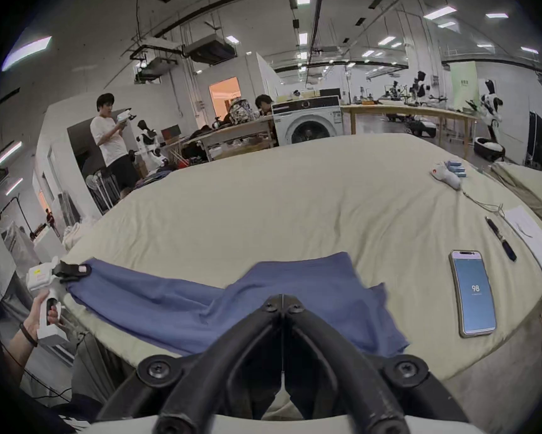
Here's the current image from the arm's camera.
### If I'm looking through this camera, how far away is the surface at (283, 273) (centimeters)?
Roughly 28.5 cm

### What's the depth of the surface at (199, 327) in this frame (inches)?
Roughly 8.7 in

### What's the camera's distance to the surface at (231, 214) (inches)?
Roughly 19.0 in

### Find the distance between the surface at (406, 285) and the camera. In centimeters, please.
Roughly 20.0 cm

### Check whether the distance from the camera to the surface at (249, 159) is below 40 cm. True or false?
False

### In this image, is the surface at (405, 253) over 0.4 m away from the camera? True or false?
False

